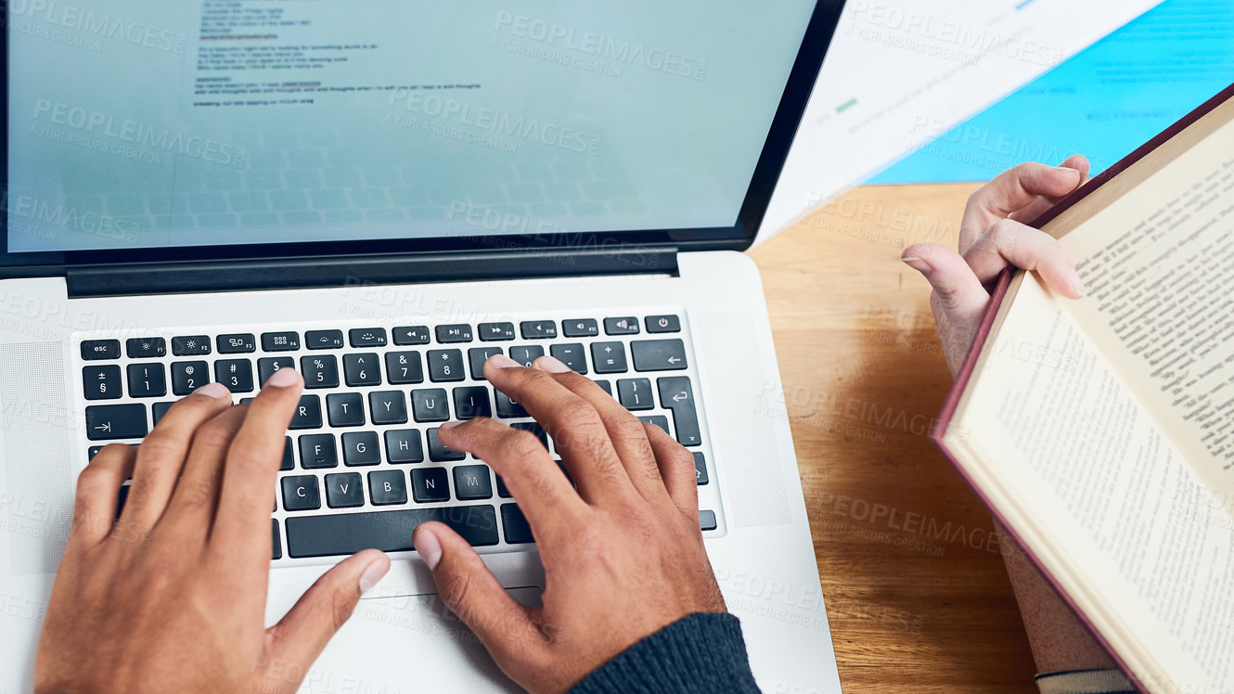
The real-world length of the black keyboard key located at (383, 530) comes to approximately 3.6 in.
In real life, the laptop keyboard is about 10.7 in long.
The range from the camera to the silver laptop is 25.6 in.
